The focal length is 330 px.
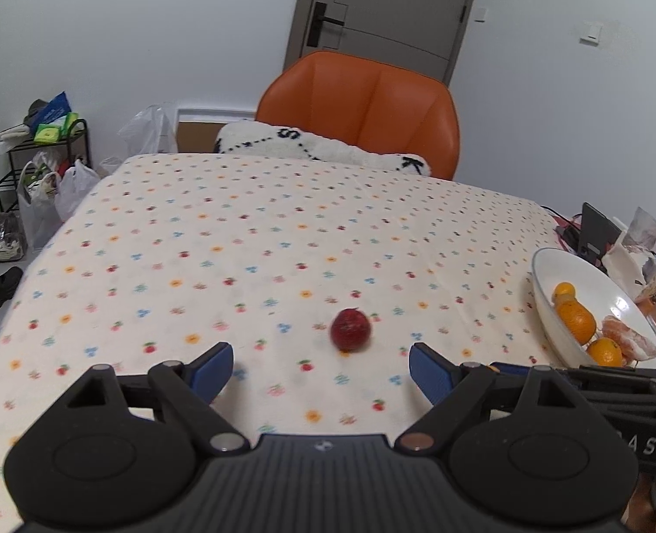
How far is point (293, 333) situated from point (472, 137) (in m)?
1.538

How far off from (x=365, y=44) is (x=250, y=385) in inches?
64.93

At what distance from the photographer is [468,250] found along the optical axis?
320 millimetres

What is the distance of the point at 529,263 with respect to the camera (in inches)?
13.19

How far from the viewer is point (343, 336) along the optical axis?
18.2 cm

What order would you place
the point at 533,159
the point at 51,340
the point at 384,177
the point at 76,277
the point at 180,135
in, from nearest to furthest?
the point at 51,340, the point at 76,277, the point at 384,177, the point at 533,159, the point at 180,135

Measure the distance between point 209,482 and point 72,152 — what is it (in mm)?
1755

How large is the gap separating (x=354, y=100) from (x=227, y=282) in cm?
66.0

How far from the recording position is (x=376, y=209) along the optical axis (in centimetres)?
34.7

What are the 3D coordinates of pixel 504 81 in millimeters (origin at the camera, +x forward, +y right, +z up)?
(1116, 789, 827)

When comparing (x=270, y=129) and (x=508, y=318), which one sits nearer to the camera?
(x=508, y=318)

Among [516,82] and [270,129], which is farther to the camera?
[516,82]

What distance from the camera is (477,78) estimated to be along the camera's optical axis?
1.279m

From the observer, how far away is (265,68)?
132.3 centimetres

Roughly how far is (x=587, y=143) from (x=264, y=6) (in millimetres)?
1445

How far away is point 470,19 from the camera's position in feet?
4.021

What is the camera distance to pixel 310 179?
1.222 ft

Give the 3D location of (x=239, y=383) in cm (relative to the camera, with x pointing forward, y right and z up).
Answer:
(15.6, -4.6, -6.1)

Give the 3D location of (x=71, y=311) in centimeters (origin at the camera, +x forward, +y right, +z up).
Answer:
(15.7, -16.3, -2.8)

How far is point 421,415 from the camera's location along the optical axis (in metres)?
0.162

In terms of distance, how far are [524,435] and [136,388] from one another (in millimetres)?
108

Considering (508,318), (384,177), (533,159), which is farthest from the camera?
(533,159)
